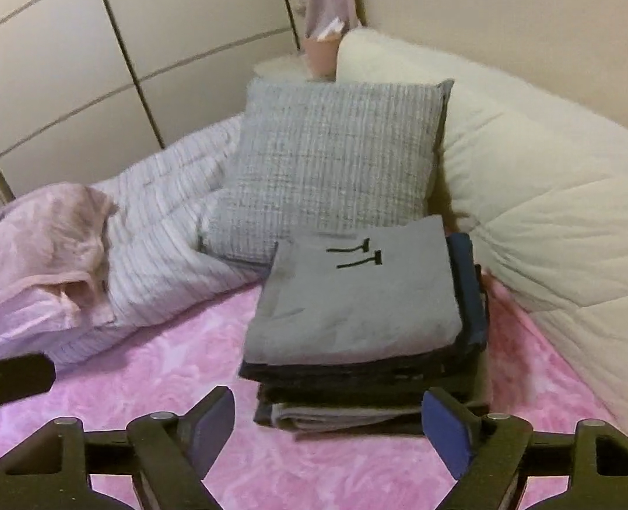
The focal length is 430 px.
[request] camera-to-spot at [140, 197] minus camera-to-spot at [350, 243]? [cm] A rough figure will do.
[reply] Behind the spot at [350, 243], at a greater camera distance, sits the spot at [140, 197], by 45 cm.
[request] how much deeper in the frame is the spot at [194, 151] than the spot at [424, 468]
[cm] A rough figure will do.
[reply] Relative to the spot at [424, 468], the spot at [194, 151] is further back by 69 cm.
[request] How much distance separates the camera from the spot at [320, 174]? [cm] A rough figure will do.
[reply] The camera is separated from the spot at [320, 174] by 70 cm.
[request] From where this photo was taken, how far away is the spot at [210, 361]? [cm] A rough figure will do.
[reply] Looking through the camera, the spot at [210, 361] is about 69 cm away.
[request] How far do you reckon the spot at [320, 174] is from the spot at [194, 151]? [cm] A rough figure will do.
[reply] In the real scene, the spot at [320, 174] and the spot at [194, 151] are separated by 59 cm, point to point.
[request] what is distance of the spot at [301, 153] to the camera
[cm] A rough figure will do.
[reply] From the viewpoint of this photo, the spot at [301, 153] is 72 cm away.
